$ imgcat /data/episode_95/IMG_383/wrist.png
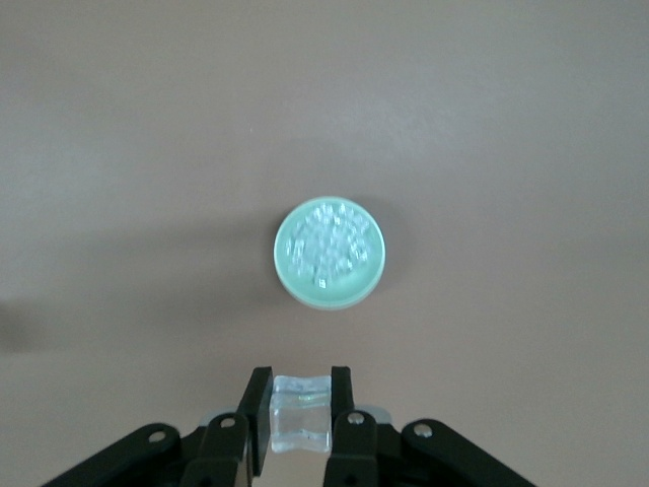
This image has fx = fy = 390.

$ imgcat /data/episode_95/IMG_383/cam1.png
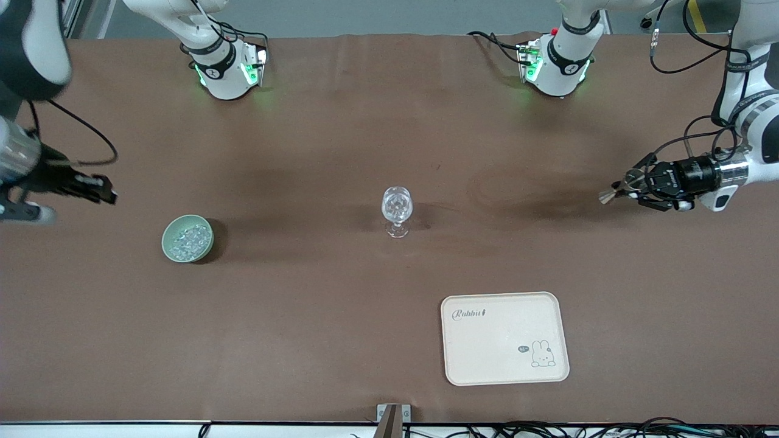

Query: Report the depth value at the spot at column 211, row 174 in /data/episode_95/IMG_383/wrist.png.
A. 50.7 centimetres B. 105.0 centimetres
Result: A.
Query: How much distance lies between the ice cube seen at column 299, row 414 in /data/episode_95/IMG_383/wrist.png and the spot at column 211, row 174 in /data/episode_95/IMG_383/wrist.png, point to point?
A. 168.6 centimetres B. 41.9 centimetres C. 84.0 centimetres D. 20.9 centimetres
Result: B.
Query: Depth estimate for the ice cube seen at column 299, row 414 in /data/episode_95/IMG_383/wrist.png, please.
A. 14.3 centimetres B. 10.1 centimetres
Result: A.
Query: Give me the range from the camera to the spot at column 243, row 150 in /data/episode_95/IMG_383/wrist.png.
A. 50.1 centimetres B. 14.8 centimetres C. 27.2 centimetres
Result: A.
